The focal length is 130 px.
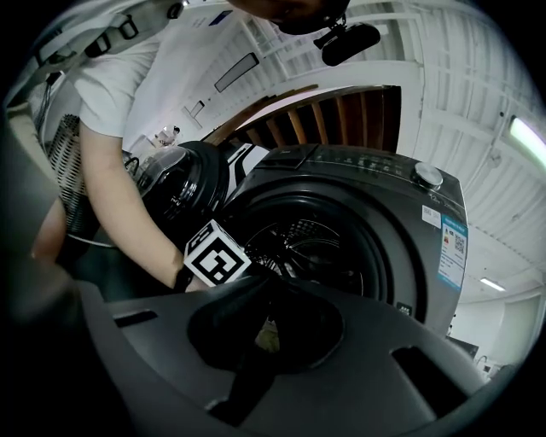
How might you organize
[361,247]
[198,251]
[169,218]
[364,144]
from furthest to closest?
[364,144], [169,218], [361,247], [198,251]

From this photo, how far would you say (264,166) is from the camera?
0.412m

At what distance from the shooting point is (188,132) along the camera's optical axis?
4.138 meters

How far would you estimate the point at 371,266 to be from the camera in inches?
5.89

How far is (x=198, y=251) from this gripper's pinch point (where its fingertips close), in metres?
0.095

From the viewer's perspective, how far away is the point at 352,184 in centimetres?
22.3

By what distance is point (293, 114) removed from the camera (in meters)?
1.234

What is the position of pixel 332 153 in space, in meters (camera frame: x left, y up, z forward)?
(-0.155, 0.158, 0.296)

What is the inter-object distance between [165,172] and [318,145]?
17.46 inches

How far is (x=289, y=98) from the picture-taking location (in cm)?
130.7

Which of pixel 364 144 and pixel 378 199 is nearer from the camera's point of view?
pixel 378 199

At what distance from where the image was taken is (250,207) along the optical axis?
338mm

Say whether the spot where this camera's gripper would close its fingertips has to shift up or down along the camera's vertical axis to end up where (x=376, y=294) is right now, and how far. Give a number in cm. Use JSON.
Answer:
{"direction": "down", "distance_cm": 5.6}

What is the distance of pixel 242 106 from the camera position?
2.291 metres

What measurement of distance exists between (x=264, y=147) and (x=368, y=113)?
1.445 m

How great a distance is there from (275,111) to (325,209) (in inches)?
61.07

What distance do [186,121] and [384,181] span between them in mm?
6082

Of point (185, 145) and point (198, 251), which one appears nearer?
point (198, 251)

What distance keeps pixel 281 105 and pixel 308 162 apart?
152.3 cm

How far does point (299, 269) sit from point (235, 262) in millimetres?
579

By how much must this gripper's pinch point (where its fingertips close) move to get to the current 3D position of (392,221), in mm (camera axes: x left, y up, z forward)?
(-196, 41, 53)

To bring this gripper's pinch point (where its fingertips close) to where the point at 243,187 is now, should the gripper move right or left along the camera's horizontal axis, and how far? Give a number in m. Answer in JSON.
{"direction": "left", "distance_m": 0.088}

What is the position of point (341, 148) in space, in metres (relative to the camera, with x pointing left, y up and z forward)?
(-0.184, 0.176, 0.295)

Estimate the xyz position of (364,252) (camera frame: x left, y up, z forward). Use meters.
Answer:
(-0.140, -0.058, 0.166)

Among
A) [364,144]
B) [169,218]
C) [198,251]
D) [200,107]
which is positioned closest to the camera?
[198,251]

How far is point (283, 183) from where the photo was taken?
323 mm

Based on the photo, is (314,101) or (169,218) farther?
(314,101)
